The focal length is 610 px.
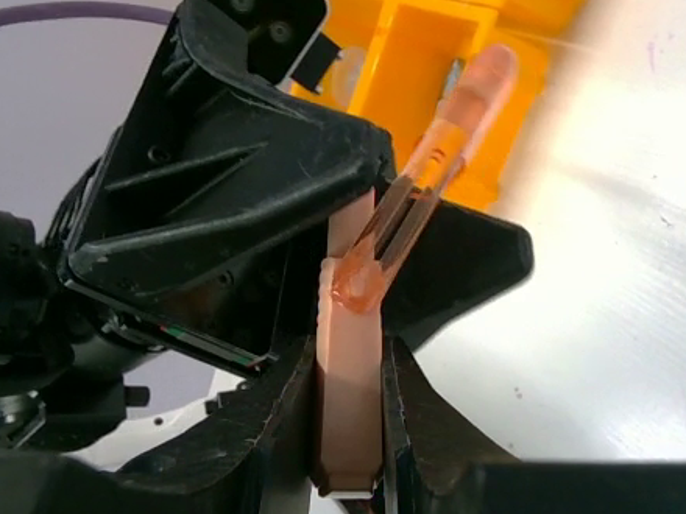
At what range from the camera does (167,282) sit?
14.4cm

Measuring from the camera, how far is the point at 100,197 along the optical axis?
15.3 centimetres

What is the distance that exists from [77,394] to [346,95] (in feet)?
1.341

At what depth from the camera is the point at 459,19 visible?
1.420 ft

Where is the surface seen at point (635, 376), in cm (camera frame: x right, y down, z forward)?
(18.3, 7.5, 37.2)

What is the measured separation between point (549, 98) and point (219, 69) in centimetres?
35.2

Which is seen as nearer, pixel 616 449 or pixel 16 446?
pixel 16 446

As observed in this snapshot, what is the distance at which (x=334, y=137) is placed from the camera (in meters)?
0.118

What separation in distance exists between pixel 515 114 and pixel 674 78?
115 millimetres

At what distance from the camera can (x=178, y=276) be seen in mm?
141

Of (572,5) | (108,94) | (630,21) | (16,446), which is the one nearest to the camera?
(16,446)

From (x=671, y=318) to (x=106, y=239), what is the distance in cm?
33.1

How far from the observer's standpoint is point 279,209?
120 millimetres

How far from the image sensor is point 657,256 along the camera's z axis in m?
0.370

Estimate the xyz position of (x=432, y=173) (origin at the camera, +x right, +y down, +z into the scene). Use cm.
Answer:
(2.0, -1.9, 13.6)

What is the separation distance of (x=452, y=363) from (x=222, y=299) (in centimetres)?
35.9

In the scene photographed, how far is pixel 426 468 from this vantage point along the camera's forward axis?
0.233ft

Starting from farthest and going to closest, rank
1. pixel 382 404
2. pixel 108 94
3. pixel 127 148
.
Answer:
pixel 108 94
pixel 127 148
pixel 382 404

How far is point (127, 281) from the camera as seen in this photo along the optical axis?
0.146 m

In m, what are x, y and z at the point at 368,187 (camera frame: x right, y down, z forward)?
(0.005, -0.013, 0.114)

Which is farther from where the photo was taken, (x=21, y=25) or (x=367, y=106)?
(x=21, y=25)

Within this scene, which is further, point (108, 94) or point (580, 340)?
point (108, 94)
